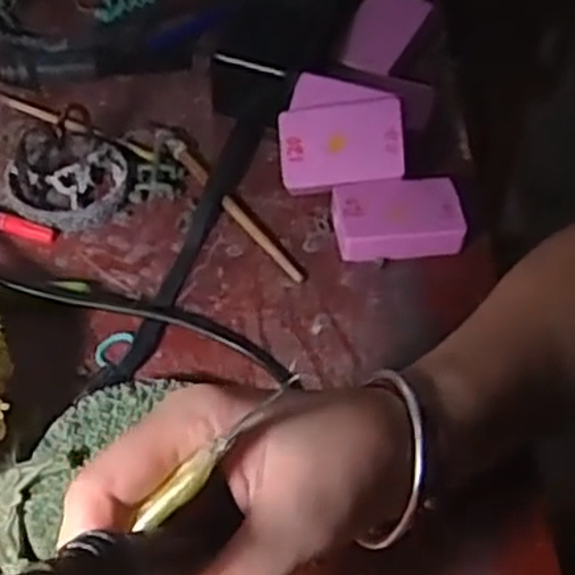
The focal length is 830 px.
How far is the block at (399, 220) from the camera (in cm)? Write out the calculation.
Endpoints: (332, 224), (464, 215)
True size ≈ 7.5 cm
Size in the image = √((464 − 332)² + (224 − 215)²) = 132 px
Distance from the camera = focal length × true size ÷ size in the image = 830 × 7.5 ÷ 132 = 47.2 cm
